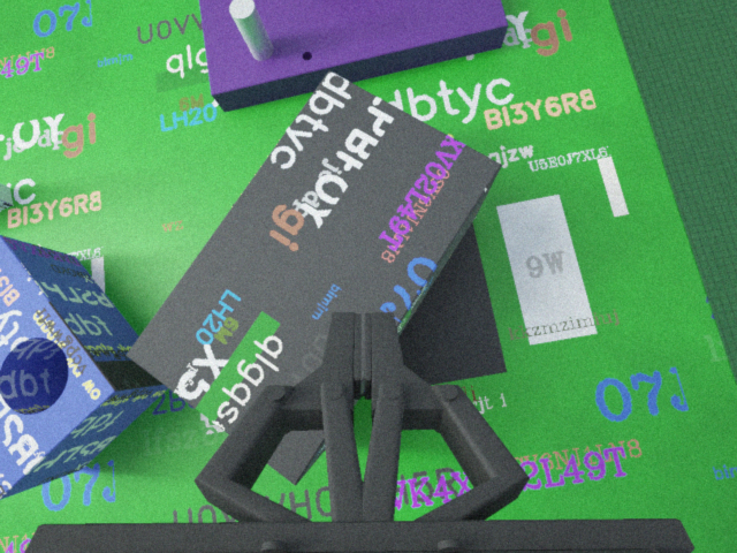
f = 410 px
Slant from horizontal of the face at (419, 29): 0°
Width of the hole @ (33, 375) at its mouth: 0.04 metres
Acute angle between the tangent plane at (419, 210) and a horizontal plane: 0°
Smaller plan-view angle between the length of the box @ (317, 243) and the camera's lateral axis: 57°
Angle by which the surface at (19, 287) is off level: 0°
